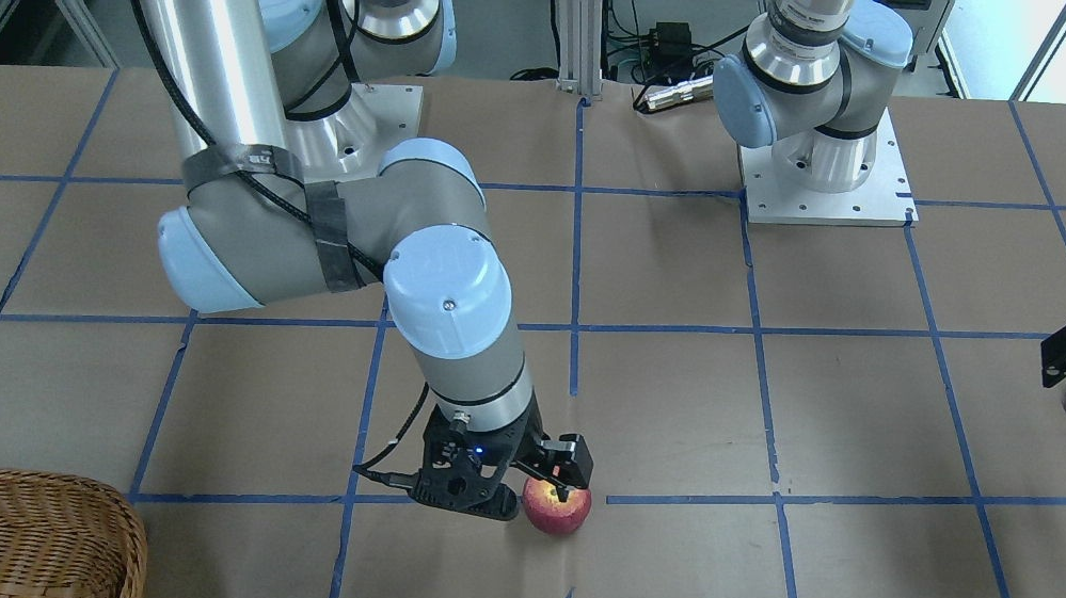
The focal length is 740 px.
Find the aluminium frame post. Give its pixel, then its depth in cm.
(579, 20), 108.6 cm
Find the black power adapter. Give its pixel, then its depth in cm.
(672, 47), 222.9 cm
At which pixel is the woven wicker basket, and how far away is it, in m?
(45, 570), 0.768 m
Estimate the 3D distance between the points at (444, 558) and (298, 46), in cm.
64.3
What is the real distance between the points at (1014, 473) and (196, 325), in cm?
103.2
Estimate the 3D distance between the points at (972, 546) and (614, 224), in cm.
62.3
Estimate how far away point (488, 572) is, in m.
0.805
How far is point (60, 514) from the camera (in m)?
0.782
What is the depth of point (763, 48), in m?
0.865
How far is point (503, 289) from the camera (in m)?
0.487
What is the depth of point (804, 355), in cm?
96.5
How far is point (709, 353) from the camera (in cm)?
95.9
